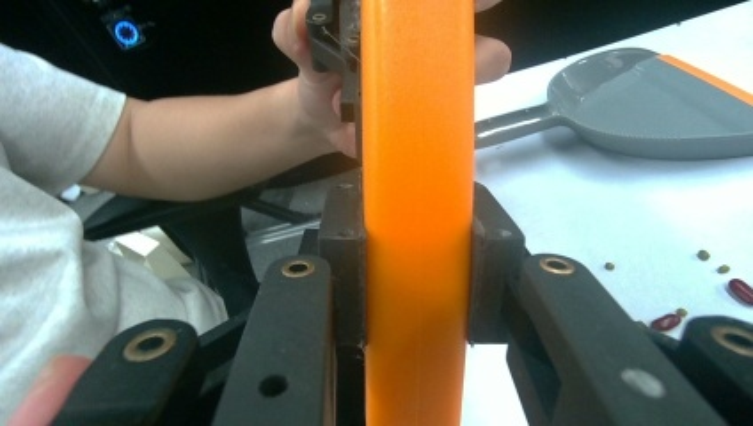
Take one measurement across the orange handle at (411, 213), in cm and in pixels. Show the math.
Physical span ≈ 2.3 cm
Endpoints: (364, 213), (473, 213)
Apparent span = 473 - 364 = 109 px
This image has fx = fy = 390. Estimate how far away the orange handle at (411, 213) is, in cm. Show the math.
Distance = focal length × physical span / apparent span = 390 × 2.3 / 109 = 8.2 cm
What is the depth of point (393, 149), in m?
0.079
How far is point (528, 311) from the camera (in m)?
0.069
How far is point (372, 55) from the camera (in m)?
0.077
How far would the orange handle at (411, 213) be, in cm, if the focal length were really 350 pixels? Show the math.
Distance = focal length × physical span / apparent span = 350 × 2.3 / 109 = 7.4 cm
